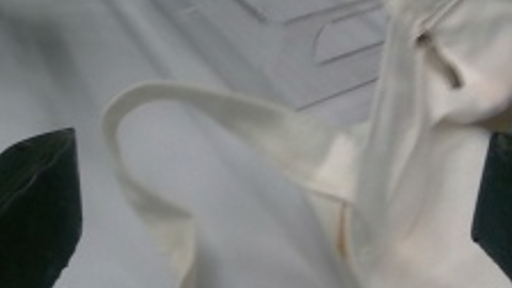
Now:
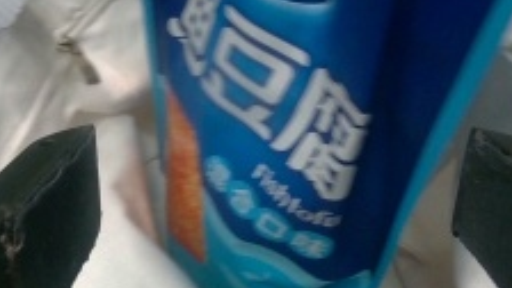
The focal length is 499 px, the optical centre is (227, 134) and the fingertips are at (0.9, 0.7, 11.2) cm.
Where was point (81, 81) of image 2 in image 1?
[442, 82]
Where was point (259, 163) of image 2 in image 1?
out of view
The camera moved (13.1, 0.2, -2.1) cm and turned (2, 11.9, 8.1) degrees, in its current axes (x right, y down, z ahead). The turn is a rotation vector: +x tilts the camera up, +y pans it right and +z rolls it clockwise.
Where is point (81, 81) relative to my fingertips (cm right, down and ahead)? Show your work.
Same point in image 1: (442, 82)
Lens distortion: small
Corrected for the turn = (442, 82) rotated by (-2, -11.9, -8.1) degrees = (320, 81)
Shift in x = 320 − 81 = 239 px
Pixels from centre = 320 − 227 = 93 px
Depth = (focal length × move right − pixels from centre × move ahead) / shift = (499 × 13.1 − 93 × (-2.1)) / 239 = (6536.9 − (-195.3)) / 239 = 6732.2 / 239 = 28.2 cm
Right of the camera = (x − centre x) × depth / focal length = (81 − 227) × 28.2 / 499 = -8.3 cm
Down from the camera = (y − centre y) × depth / focal length = (81 − 134) × 28.2 / 499 = -3.0 cm
From the fingertips = (right, down, depth) − fingertips = (-8.3, -3.0, 28.2) − (0.9, 0.7, 11.2) = (-9.2, -3.7, 17.0) cm
Between the fingers? no
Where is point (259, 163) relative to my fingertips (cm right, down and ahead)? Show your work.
Same point in image 1: out of view, so can't triangulate
Depth by eye ≈ 17.7 cm
Right of the camera = (x − centre x) × depth / focal length = (259 − 227) × 17.7 / 499 = 1.1 cm
Down from the camera = (y − centre y) × depth / focal length = (163 − 134) × 17.7 / 499 = 1.0 cm
From the fingertips = (right, down, depth) − fingertips = (1.1, 1.0, 17.7) − (0.9, 0.7, 11.2) = (0.2, 0.3, 6.5) cm
Between the fingers? no
